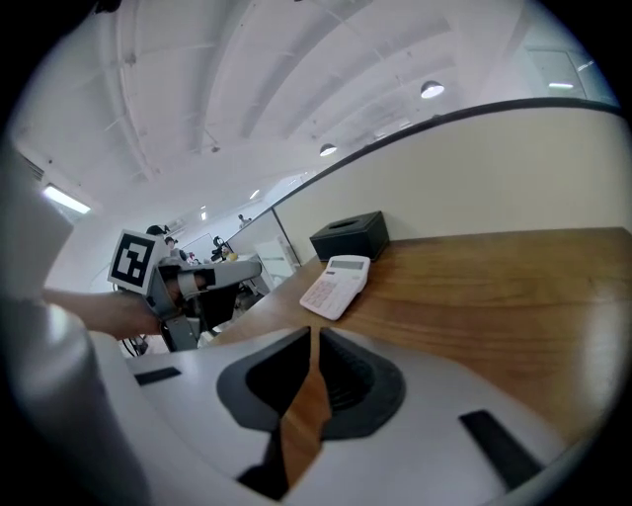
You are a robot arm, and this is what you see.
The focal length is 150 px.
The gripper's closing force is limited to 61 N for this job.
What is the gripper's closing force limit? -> 61 N
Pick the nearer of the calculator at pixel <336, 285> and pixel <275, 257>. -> the calculator at pixel <336, 285>
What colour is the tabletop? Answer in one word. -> Brown
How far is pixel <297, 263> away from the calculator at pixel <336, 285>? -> 58.0 centimeters
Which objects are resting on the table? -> A calculator and a box
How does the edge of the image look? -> The corners are black and the view is curved, as with a fisheye lens.
